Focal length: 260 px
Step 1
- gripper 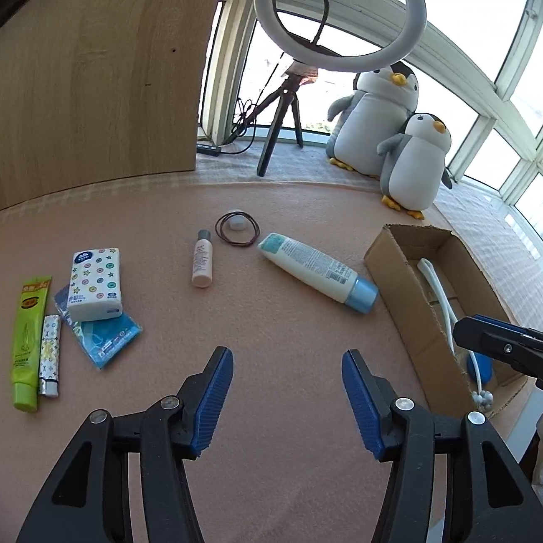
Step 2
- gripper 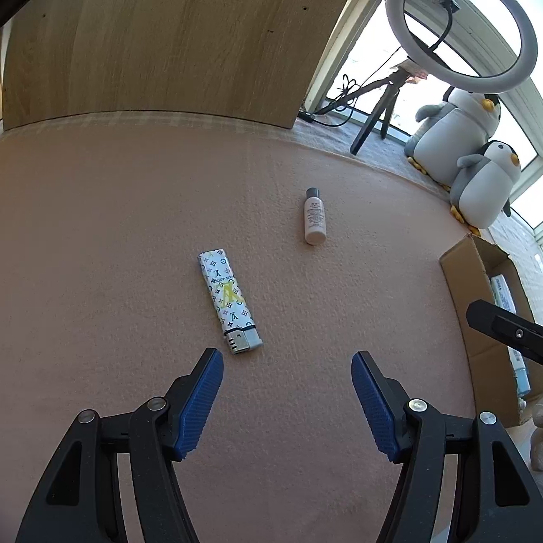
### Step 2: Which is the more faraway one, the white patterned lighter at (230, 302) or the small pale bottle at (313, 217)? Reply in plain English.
My answer is the small pale bottle.

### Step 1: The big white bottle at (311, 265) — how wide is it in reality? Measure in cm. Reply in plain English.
Around 4.2 cm across.

